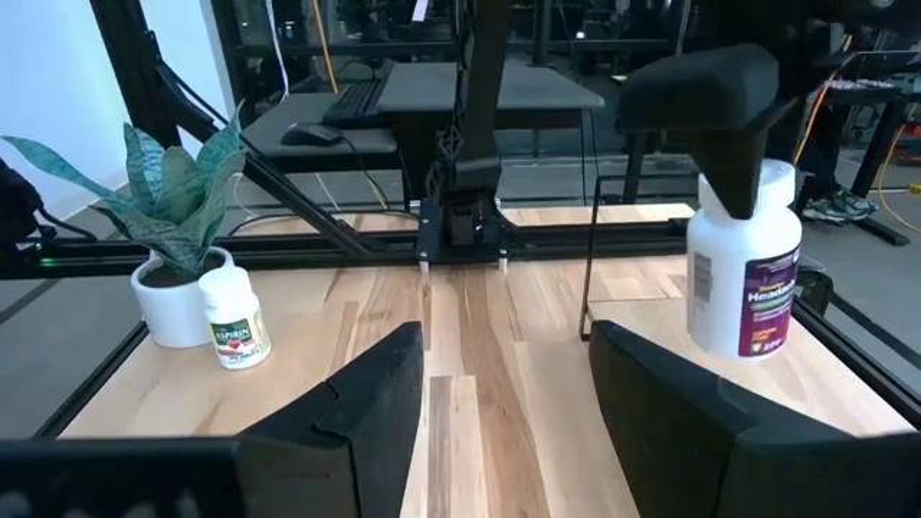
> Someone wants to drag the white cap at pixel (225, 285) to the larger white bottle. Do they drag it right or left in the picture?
right
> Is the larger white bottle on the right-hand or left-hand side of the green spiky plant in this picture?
right
